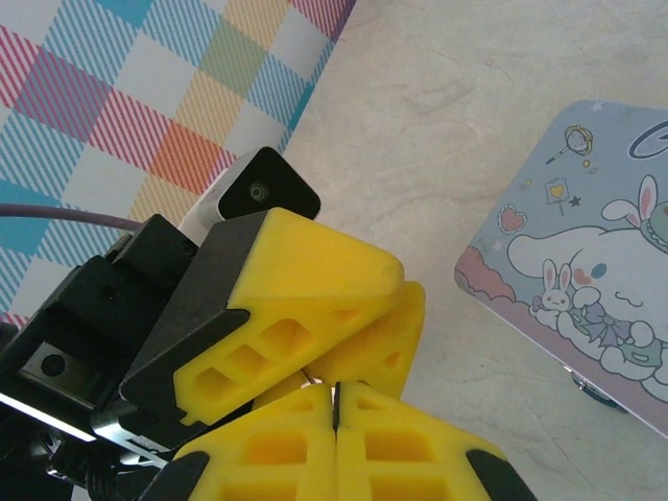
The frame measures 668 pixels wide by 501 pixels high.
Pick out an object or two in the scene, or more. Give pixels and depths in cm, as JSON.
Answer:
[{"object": "cartoon tin", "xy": [564, 261], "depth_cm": 20.9}]

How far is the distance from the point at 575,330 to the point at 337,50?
0.586 metres

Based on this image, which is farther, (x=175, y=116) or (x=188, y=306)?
(x=175, y=116)

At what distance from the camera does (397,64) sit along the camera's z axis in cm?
51.3

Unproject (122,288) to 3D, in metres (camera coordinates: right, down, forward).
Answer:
(-0.064, 0.011, 0.126)

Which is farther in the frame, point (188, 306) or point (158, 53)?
point (158, 53)

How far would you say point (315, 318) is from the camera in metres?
0.091

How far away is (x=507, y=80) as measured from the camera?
0.372 meters

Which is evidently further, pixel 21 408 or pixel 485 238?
pixel 485 238

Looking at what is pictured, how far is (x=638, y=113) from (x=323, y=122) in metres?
0.447

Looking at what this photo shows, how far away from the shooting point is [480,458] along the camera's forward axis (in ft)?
0.200

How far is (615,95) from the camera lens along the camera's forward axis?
0.294 meters

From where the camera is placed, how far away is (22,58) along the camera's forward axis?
1.655 feet

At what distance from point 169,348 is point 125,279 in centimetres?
4.8

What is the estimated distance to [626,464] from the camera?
0.221m

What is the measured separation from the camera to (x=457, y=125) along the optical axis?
1.311 feet

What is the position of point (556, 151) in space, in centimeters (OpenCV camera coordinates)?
(12.9, -5.7, 23.1)

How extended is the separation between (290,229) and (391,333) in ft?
0.118
